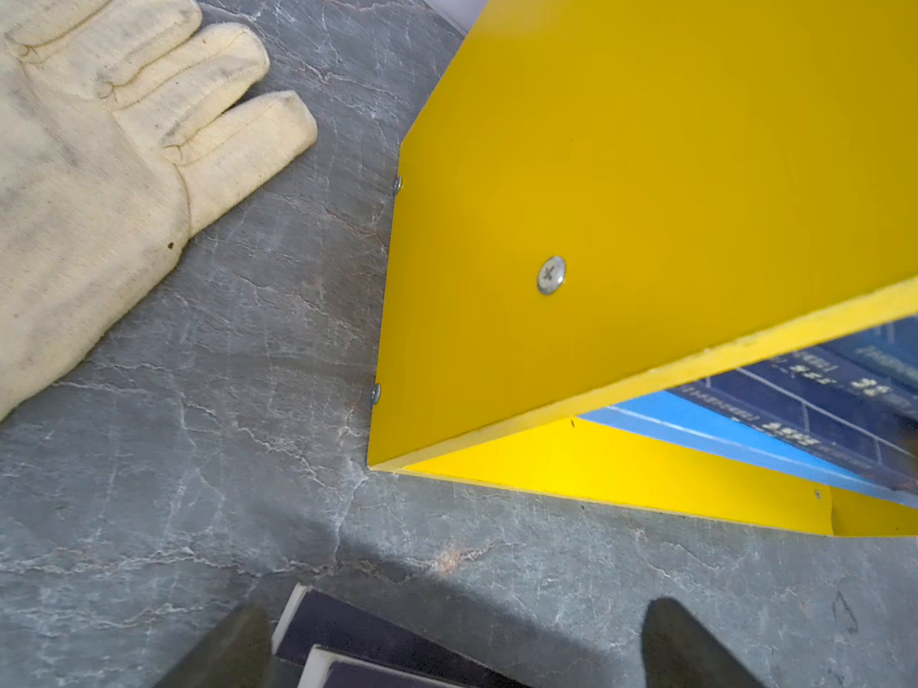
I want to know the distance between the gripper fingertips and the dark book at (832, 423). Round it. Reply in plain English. 0.14 m from the fingertips.
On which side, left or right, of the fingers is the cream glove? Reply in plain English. I'm going with left.
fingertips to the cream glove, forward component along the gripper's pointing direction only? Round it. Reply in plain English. About 0.14 m, forward only.
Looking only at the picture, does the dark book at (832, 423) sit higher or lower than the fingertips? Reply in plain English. In the picture, the dark book at (832, 423) appears higher than the fingertips.
